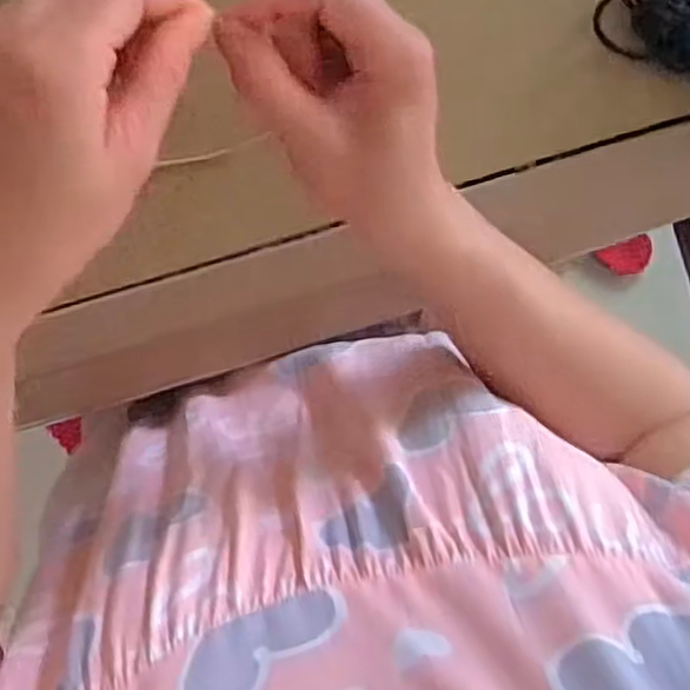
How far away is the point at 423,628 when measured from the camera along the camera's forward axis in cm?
28.9

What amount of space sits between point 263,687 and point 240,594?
41mm

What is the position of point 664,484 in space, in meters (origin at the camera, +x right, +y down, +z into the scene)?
(0.136, 0.057, 0.348)

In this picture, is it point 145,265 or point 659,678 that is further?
point 145,265

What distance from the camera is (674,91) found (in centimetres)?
43.3

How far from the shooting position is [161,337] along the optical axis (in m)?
0.46

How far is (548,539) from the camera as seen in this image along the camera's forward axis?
0.989ft

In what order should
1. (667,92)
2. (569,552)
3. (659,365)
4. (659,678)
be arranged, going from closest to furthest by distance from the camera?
(659,678)
(569,552)
(659,365)
(667,92)

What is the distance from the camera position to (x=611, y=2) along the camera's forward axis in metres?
0.42

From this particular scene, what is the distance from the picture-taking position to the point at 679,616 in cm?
27.2

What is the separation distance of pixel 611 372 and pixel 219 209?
22.3 centimetres

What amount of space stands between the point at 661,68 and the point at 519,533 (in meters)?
0.28

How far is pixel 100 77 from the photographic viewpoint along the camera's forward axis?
0.23 m

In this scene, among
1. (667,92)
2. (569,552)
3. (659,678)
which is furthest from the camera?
(667,92)

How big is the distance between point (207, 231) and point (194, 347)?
2.77 inches

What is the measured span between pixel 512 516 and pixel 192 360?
228 mm

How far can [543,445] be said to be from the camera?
348 mm

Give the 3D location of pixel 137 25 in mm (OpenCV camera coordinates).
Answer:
(-64, -99, 234)

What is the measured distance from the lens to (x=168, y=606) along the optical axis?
0.32m

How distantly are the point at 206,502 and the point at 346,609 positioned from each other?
0.10 m

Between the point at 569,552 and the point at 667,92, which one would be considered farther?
the point at 667,92

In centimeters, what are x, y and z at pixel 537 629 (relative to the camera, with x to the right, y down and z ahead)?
(6.3, 8.9, 27.4)
